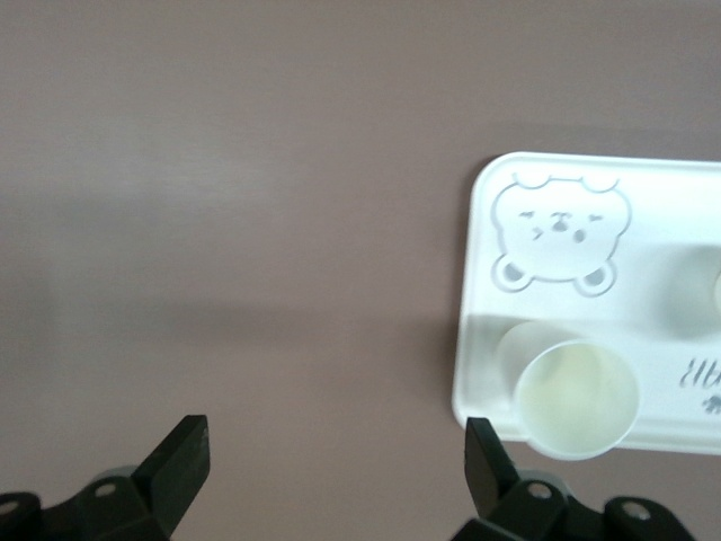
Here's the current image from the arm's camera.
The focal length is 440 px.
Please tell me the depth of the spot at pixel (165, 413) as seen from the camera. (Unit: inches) ~14.5 in
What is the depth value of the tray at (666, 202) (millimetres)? ~323 mm
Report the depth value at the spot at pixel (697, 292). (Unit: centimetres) ~33.4 cm
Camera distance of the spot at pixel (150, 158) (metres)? ~0.338 m
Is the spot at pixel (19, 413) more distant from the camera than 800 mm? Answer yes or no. No
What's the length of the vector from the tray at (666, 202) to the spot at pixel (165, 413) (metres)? ~0.433 m
